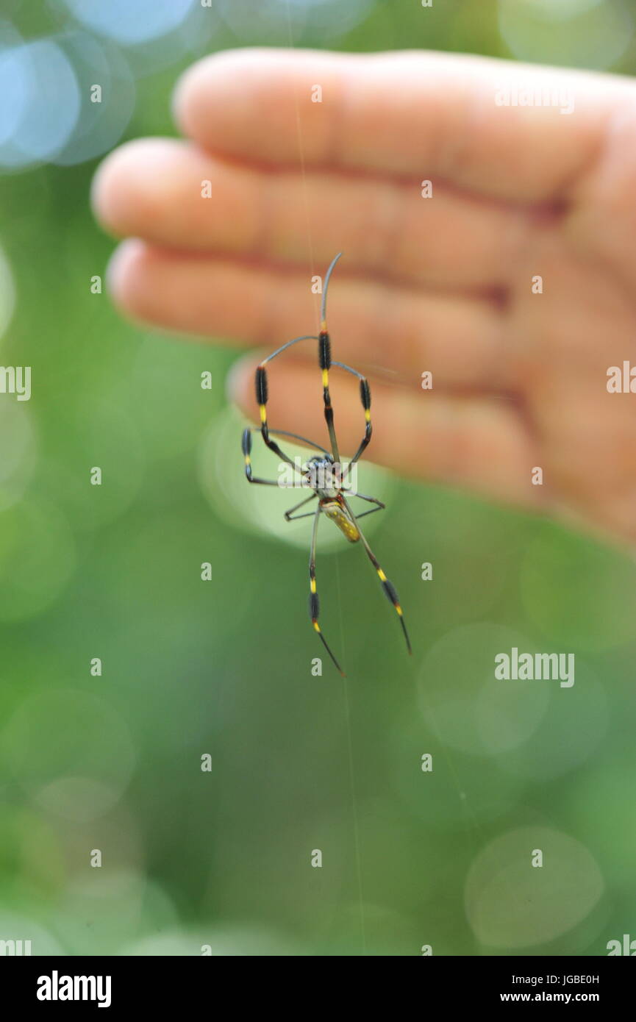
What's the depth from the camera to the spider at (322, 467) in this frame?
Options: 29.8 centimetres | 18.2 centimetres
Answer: 18.2 centimetres
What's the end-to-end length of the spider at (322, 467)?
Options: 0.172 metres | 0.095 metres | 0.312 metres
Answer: 0.095 metres
